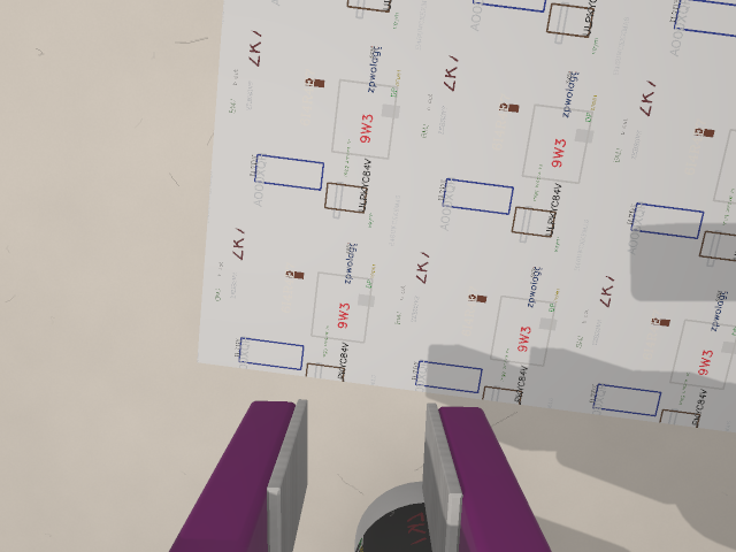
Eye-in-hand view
How far is the spot at column 166, row 254 to the spot at column 589, row 378, in centimeters? Roughly is fine. Number only.
Answer:
18
How far into the scene is the spot at column 166, row 254, counting from the camera, in centimeters? Roughly is fine. Number only.
Answer:
19
Estimate the true distance between the spot at column 6, row 519 and the spot at column 573, row 86. (Unit: centimeters) Roughly is fine. Number only.
Answer:
31
What distance is the spot at column 573, row 86 from the camera at, in centimeters? Roughly is fine. Number only.
Answer:
18
What's the distance from my viewpoint to the spot at column 589, row 378, in centimeters? Roughly is fine. Number only.
Answer:
20
How far does the spot at column 633, row 393 lie from the point of view of this shot, in centimeters? Roughly is fine. Number only.
Answer:
20
